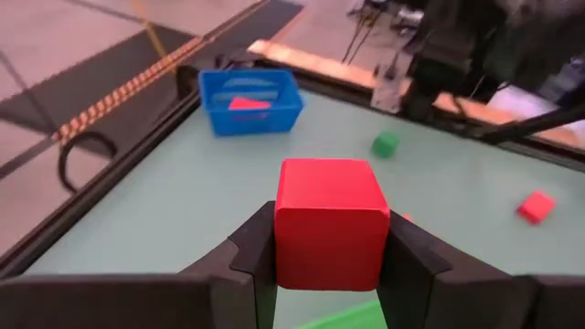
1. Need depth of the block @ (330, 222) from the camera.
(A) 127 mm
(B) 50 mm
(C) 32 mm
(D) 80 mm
(D) 80 mm
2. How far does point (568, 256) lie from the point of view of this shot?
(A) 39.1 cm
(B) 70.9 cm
(A) 39.1 cm
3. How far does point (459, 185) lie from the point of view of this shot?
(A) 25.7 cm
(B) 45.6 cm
(B) 45.6 cm
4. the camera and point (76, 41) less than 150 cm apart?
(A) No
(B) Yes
(A) No
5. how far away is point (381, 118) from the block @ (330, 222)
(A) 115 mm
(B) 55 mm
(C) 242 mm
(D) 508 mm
(D) 508 mm
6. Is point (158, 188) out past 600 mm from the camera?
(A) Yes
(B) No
(B) No
